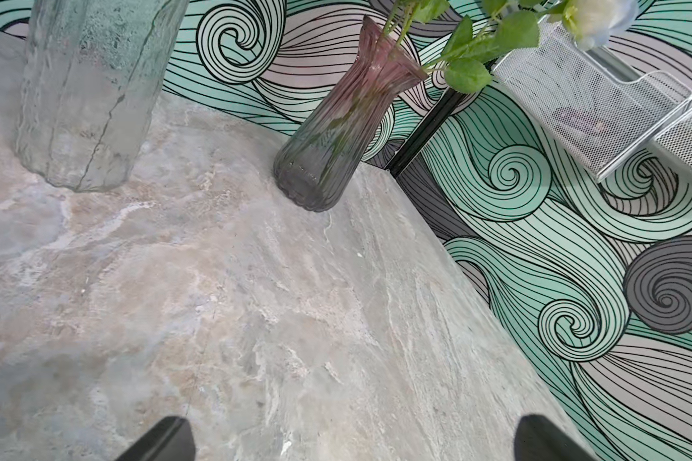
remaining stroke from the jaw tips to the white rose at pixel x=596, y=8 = 31cm
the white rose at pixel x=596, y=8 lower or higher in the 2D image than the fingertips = higher
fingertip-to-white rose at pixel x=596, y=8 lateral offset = 22cm to the right
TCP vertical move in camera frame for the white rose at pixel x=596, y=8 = up
